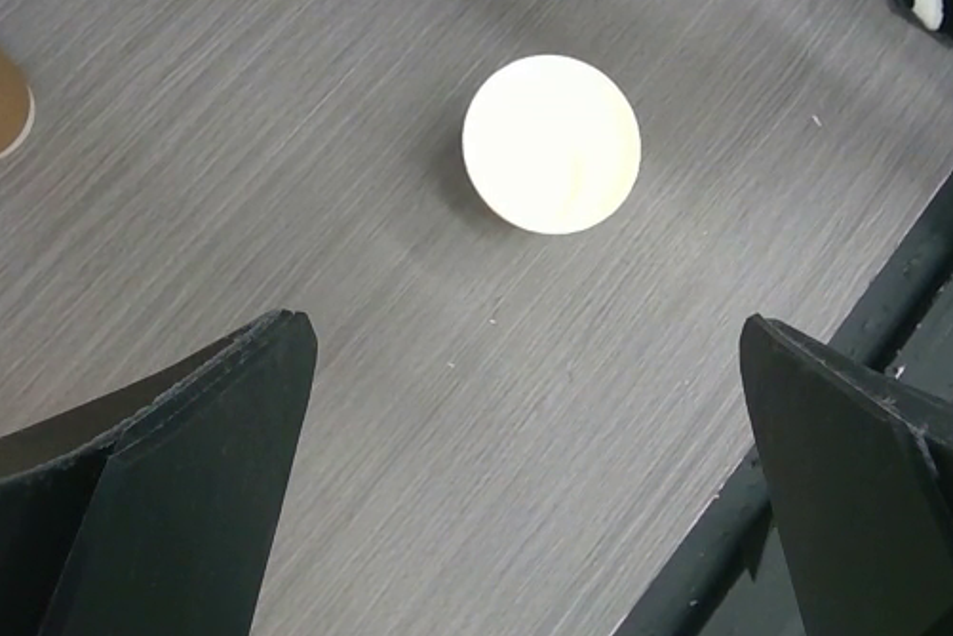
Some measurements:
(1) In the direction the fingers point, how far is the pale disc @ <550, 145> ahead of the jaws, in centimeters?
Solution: Around 18.6 centimeters.
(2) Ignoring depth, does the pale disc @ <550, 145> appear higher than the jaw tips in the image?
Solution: Yes.
